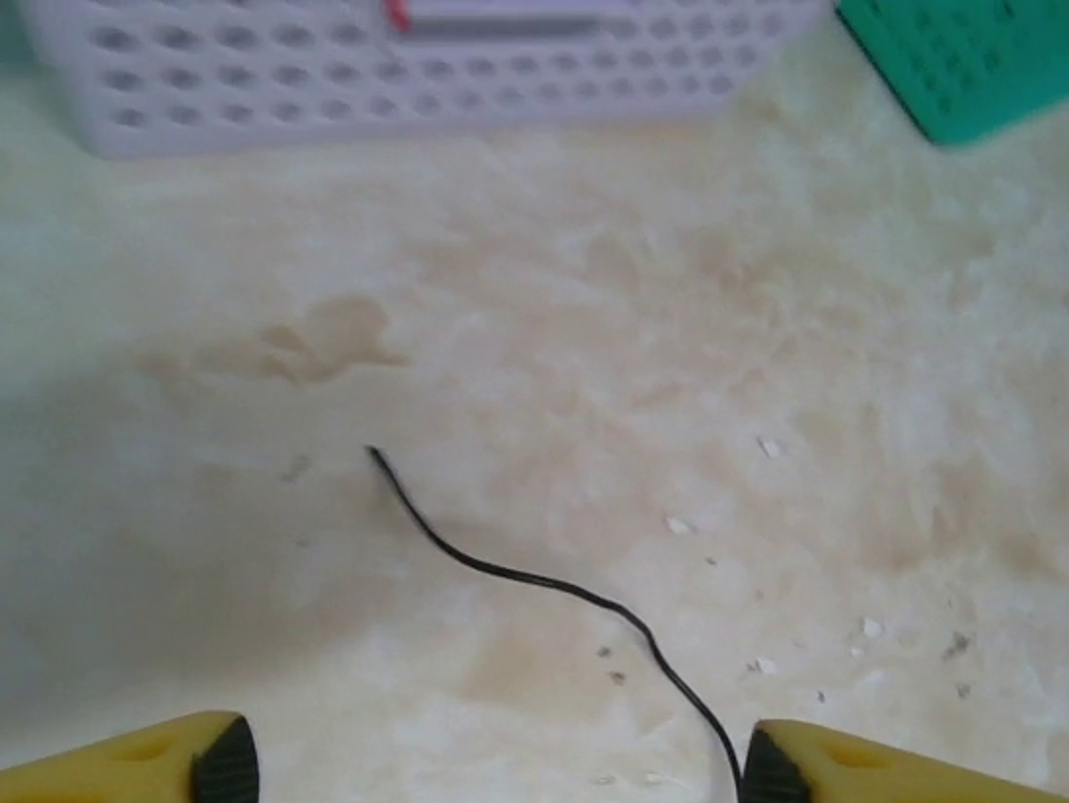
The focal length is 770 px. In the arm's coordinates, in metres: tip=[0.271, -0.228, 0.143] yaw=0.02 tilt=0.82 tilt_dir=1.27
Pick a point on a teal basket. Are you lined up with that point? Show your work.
Teal basket: at (970, 67)
Going straight down, the gripper lands at: (346, 733)
Offset right in the picture: about 0.228 m
Offset up in the picture: about 0.260 m
Picture right, in the arm's axes = (cos(yaw), sin(yaw)) = (cos(0.02), sin(0.02)) = (1.000, 0.020)
Picture up, in the arm's axes = (-sin(yaw), cos(yaw)) = (-0.020, 1.000)
Move = offset right * picture right + offset up * picture up = 0.228 * (1.000, 0.020) + 0.260 * (-0.020, 1.000) = (0.223, 0.265) m
Target = tip + move = (0.271, -0.228) + (0.223, 0.265) = (0.494, 0.037) m
Distance to move = sqrt(0.223^2 + 0.265^2) = 0.346 m
Lined up (within 0.02 m)? 0.346 >= 0.02, so no
